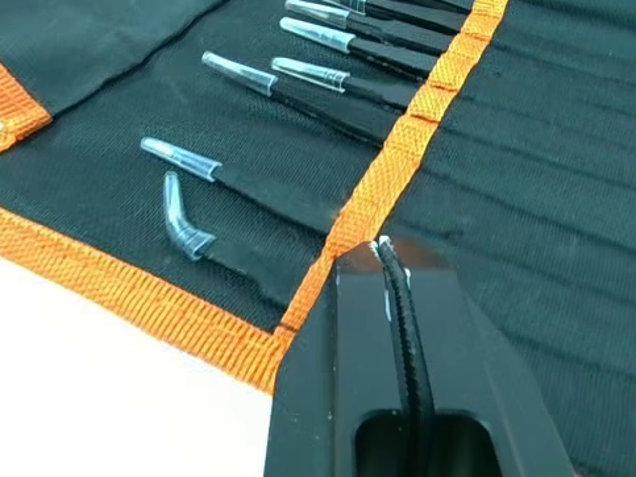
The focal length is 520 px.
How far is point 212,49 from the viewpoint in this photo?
158 millimetres

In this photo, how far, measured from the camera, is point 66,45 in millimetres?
147

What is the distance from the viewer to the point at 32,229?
11.5cm

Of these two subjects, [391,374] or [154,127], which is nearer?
[391,374]

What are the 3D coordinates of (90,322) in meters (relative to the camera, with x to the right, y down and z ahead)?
(-0.045, 0.016, 0.103)

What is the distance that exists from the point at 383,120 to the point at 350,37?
0.127 feet

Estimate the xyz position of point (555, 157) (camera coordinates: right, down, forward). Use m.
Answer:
(0.059, -0.020, 0.126)

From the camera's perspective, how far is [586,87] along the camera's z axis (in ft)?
0.465

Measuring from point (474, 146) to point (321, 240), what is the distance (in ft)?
0.156

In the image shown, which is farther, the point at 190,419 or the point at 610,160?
the point at 610,160

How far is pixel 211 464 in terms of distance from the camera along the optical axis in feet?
0.284

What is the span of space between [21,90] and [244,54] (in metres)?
0.062

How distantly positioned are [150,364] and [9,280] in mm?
37

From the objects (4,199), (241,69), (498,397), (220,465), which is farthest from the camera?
(241,69)

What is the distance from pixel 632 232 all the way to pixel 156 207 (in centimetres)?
10.7

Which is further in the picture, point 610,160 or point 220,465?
point 610,160

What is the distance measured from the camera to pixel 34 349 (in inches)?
3.91

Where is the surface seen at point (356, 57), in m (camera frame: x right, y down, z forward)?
(0.012, -0.056, 0.157)

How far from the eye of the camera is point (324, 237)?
11.5cm

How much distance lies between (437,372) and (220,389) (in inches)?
1.86

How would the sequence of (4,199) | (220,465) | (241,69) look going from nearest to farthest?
1. (220,465)
2. (4,199)
3. (241,69)

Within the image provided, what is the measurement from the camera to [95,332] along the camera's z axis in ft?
0.332

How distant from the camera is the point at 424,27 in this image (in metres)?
0.165
